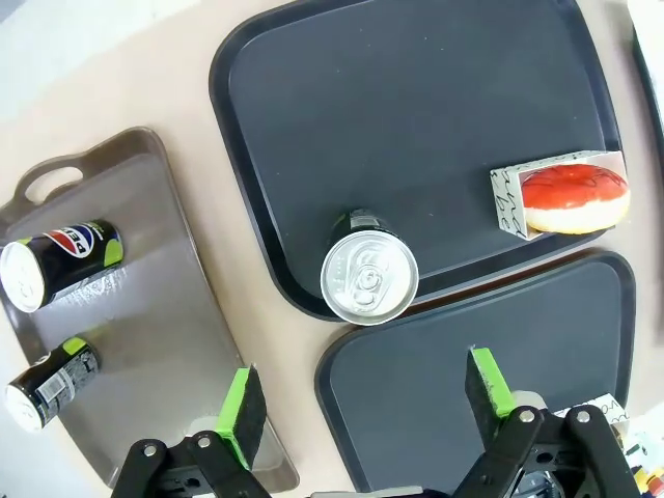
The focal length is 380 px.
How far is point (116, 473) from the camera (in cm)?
38.5
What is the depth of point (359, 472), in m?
0.366
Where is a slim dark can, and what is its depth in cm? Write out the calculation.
Pixel: (368, 275)
Endpoints: (325, 254), (416, 291)
Apparent span = sqrt((416 - 325)^2 + (291 - 254)^2) = 98 px
True span: about 5.2 cm
Distance from the camera = focal length * true span / apparent span = 380 * 5.2 / 98 = 20.2 cm
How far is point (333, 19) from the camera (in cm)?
26.4
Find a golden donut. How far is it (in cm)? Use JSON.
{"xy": [573, 198], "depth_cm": 21.0}
